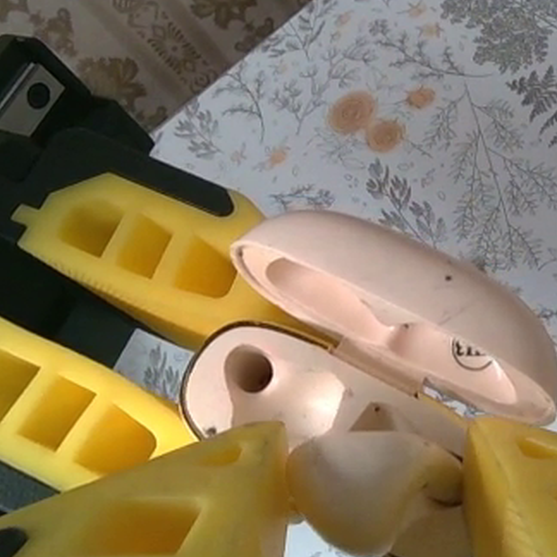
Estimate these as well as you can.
Which half of the picture (right or left) would you mask so that the pink earbud at pixel (368, 487) disappears? right
Tapping the pink earbud at pixel (368, 487) on its left edge sends it which way, toward the centre or away from the centre of the image? away from the centre
